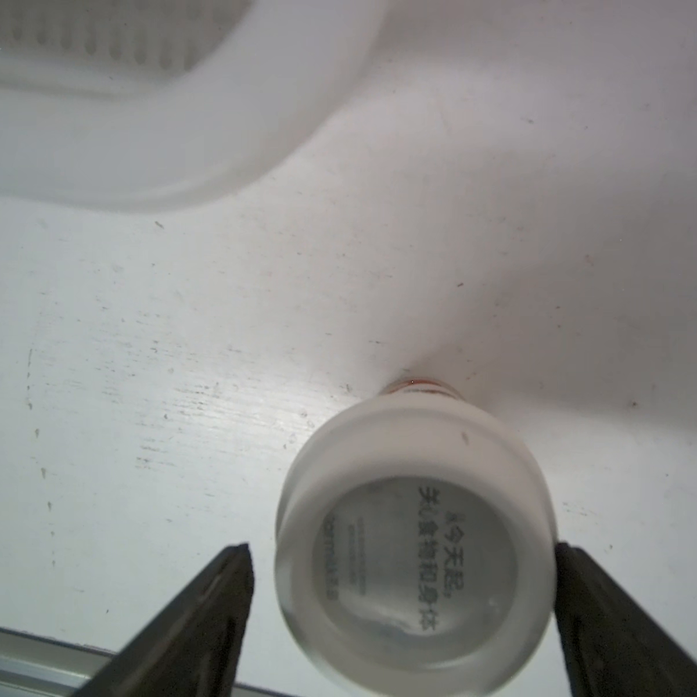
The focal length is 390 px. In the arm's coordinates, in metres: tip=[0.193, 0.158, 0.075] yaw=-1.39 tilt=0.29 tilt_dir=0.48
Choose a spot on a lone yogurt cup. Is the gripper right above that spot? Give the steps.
Lone yogurt cup: at (415, 536)
Where the gripper would land: (394, 569)
Offset right in the picture ≈ 0.004 m
Offset up in the picture ≈ 0.012 m
Picture right, in the arm's axes = (cos(yaw), sin(yaw)) = (cos(-1.39), sin(-1.39)) = (0.180, -0.984)
Picture up, in the arm's axes = (-sin(yaw), cos(yaw)) = (0.984, 0.180)
Move = offset right × picture right + offset up × picture up = 0.004 × (0.180, -0.984) + 0.012 × (0.984, 0.180) = (0.013, -0.002) m
Goal = tip + move = (0.193, 0.158) + (0.013, -0.002) = (0.206, 0.156) m
Distance to move = √(0.013² + (-0.002)²) = 0.013 m
Lined up (within 0.02 m)? 0.013 < 0.02, so yes
